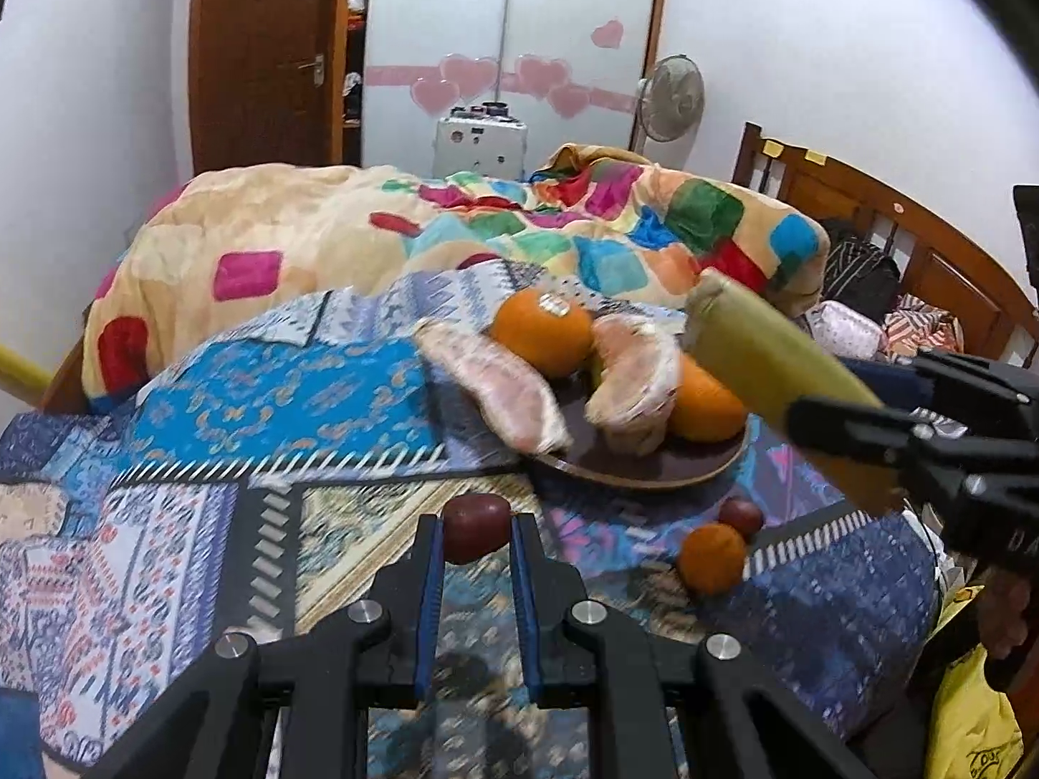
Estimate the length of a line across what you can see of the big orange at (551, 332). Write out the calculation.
True size ≈ 6.3 cm
Edge pixels: (505, 300), (587, 357)
Size in the image = √((587 − 505)² + (357 − 300)²) = 100 px
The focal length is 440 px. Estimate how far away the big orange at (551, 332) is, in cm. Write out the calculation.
Depth = focal length × true size / size in the image = 440 × 6.3 / 100 = 27.7 cm
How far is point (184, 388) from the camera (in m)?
0.273
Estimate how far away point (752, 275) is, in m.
0.591
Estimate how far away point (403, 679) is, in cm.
6.5
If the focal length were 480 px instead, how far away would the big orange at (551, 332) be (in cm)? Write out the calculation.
Depth = focal length × true size / size in the image = 480 × 6.3 / 100 = 30.2 cm
